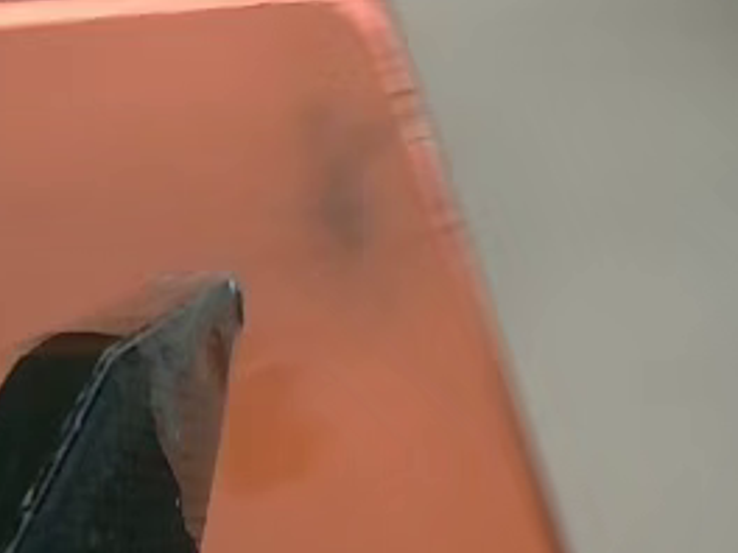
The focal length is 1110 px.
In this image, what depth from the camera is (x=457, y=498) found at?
0.474 feet

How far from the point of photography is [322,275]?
14.3 centimetres

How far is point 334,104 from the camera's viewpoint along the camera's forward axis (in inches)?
5.84

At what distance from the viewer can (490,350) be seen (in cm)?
15.0

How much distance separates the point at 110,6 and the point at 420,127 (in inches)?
1.70

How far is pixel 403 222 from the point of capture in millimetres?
149

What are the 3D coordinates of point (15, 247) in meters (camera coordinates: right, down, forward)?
(-0.039, -0.003, 0.128)

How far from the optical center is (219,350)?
3.87 inches

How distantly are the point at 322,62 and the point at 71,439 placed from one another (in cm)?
8.9

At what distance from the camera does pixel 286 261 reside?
0.463 feet

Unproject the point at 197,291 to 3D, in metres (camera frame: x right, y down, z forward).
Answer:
(-0.014, 0.001, 0.094)

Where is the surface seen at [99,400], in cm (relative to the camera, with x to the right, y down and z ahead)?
(-1.7, 0.8, 7.3)

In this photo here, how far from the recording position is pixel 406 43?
0.154m

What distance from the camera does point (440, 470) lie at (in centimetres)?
14.4
